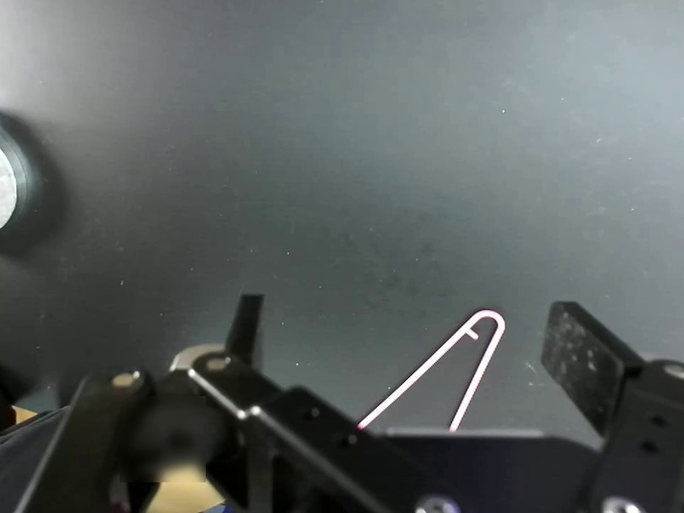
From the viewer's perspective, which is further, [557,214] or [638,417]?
[557,214]

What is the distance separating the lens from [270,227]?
24.48 inches

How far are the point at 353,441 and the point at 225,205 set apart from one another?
561 mm

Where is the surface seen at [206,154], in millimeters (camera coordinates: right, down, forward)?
(-159, -119, 602)

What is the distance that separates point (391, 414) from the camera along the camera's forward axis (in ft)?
2.24

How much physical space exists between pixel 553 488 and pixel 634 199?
55.2 centimetres

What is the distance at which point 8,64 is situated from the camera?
23.50 inches

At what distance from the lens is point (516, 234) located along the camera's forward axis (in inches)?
23.07

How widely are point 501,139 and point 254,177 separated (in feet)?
0.90

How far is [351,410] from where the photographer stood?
2.262 feet

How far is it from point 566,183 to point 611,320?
167 mm

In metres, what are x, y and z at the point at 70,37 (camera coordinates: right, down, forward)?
(-0.309, -0.249, 0.578)

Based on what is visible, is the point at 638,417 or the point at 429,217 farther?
the point at 429,217

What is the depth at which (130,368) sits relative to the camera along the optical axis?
0.72m

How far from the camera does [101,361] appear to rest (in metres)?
0.72

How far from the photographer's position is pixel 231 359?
11.6cm

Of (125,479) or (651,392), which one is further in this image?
(651,392)

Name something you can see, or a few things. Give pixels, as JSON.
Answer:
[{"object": "pink hanger", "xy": [417, 375]}]
